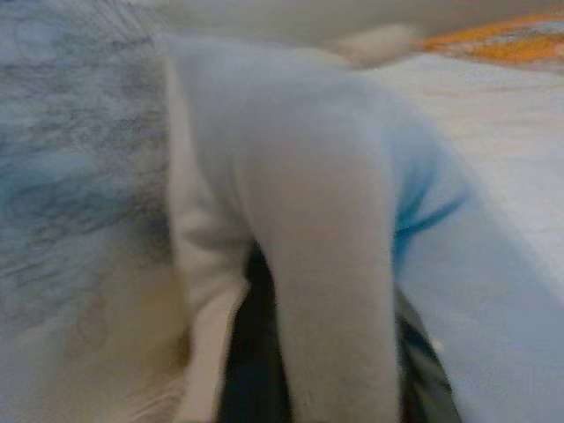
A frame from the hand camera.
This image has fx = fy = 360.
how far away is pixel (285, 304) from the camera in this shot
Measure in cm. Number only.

6

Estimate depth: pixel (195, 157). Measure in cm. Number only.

11

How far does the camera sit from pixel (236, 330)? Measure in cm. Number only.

6

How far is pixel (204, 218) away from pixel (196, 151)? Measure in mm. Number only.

21

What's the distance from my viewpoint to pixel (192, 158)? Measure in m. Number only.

0.11

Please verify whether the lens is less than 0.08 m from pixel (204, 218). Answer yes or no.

No.

